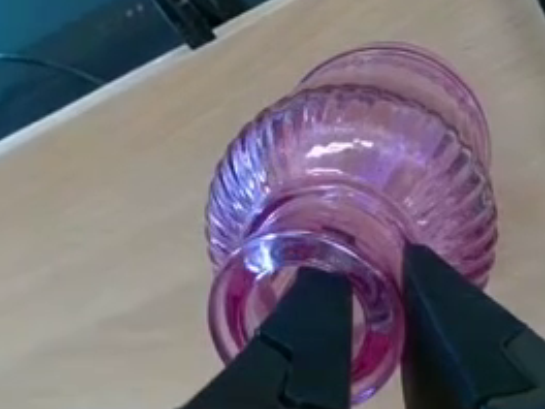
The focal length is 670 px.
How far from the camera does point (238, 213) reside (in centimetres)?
12.4

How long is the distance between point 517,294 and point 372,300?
155mm

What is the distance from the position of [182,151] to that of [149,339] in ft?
0.238

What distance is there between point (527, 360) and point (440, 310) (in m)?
0.014

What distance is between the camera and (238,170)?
12.8 cm

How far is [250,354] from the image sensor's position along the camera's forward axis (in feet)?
0.232

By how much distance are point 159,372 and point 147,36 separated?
1.970ft

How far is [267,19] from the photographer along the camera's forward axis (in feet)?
0.788

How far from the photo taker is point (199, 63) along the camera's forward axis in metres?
0.247

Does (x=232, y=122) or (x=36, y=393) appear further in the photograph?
(x=36, y=393)

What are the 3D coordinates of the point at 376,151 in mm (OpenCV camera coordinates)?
(19, -10, 121)

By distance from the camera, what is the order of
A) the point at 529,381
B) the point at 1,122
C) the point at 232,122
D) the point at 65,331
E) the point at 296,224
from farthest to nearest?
the point at 1,122 > the point at 65,331 > the point at 232,122 > the point at 296,224 > the point at 529,381

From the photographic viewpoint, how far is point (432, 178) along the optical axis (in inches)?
4.77

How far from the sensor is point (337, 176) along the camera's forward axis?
0.118 metres

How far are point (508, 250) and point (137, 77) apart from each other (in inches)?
5.95

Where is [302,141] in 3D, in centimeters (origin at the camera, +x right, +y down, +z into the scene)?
(0.6, -1.2, 12.4)

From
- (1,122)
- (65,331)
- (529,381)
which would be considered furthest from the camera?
(1,122)

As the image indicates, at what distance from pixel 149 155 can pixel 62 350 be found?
0.084m

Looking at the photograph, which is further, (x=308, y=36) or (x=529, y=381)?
(x=308, y=36)

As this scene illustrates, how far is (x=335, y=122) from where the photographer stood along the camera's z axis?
0.410 ft

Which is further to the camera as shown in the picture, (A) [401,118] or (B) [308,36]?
(B) [308,36]

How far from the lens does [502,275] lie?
0.230 meters

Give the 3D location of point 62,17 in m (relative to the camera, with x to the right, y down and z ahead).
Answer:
(-0.404, -0.364, 1.303)
